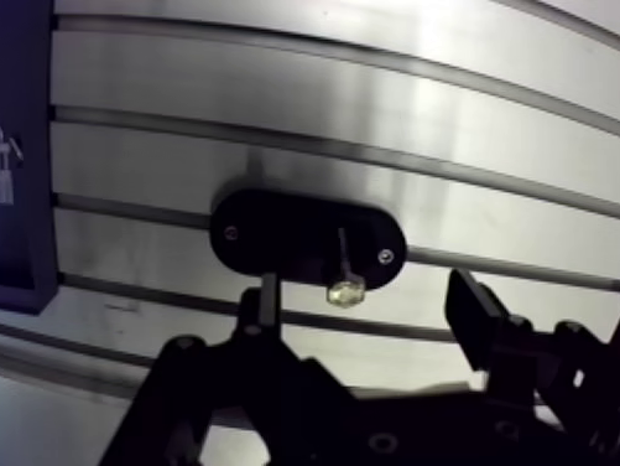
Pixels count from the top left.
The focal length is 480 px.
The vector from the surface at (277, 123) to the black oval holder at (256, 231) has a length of 0.06 metres.
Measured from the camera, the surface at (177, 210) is 0.25 metres away.
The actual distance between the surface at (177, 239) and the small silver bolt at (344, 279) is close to 0.10 metres.
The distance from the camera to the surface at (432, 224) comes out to 0.25 metres.
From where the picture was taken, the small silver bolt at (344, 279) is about 0.21 metres away.
